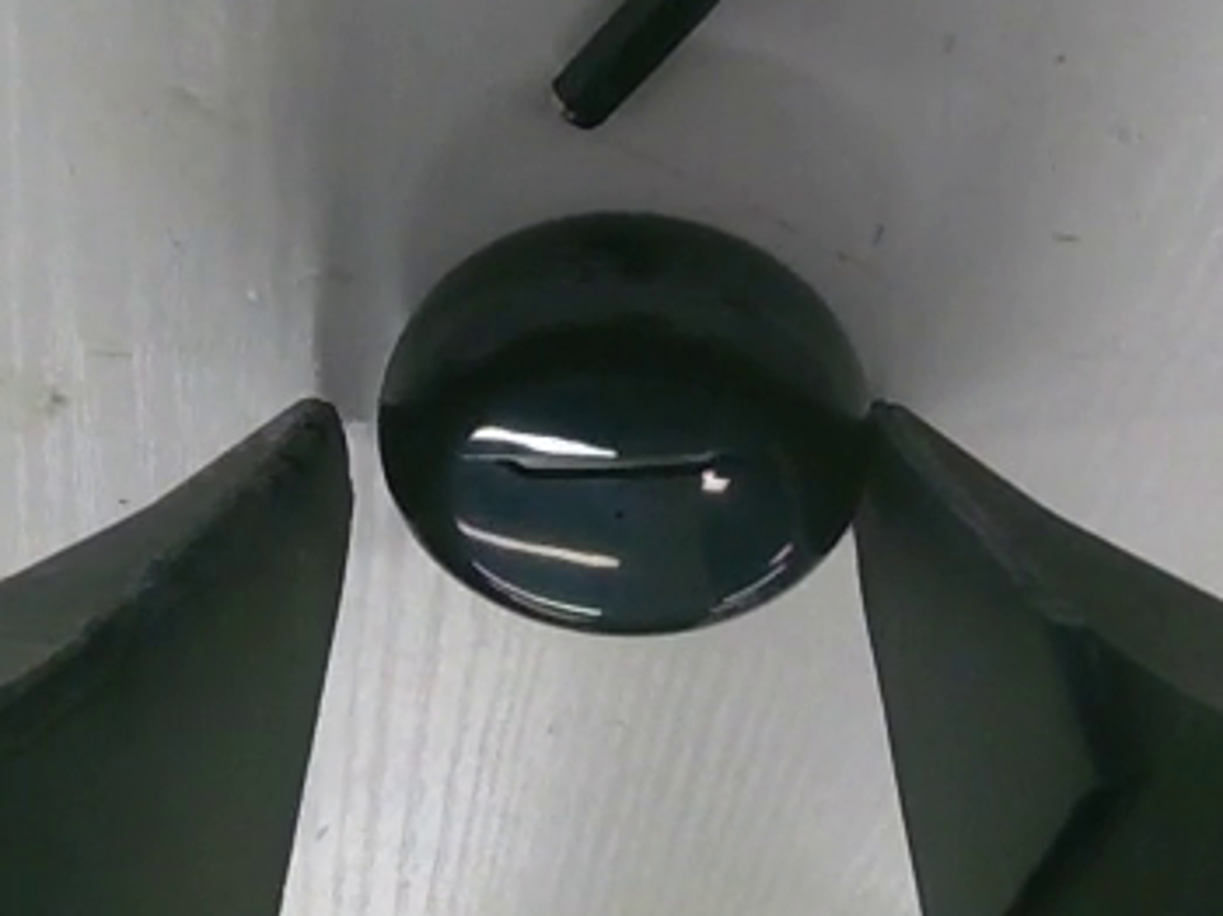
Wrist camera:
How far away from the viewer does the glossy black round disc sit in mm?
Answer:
126
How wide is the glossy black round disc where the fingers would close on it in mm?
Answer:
47
